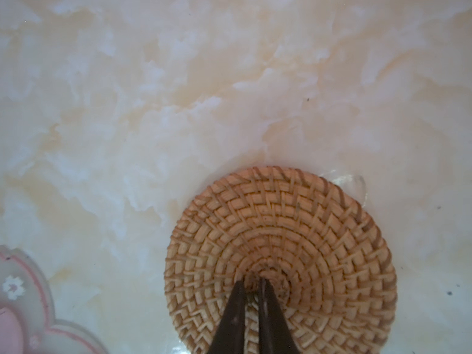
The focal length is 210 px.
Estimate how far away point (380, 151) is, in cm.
9.3
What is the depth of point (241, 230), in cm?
9.7
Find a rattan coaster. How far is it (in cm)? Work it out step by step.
Pixel: (304, 221)
Edges: (165, 259), (395, 271)
Size in pixels = √((395 − 165)² + (271 − 259)²) = 230 px
Real size ≈ 10.6 cm
Distance = focal length × real size ÷ size in pixels = 210 × 10.6 ÷ 230 = 9.7 cm
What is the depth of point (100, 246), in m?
0.11
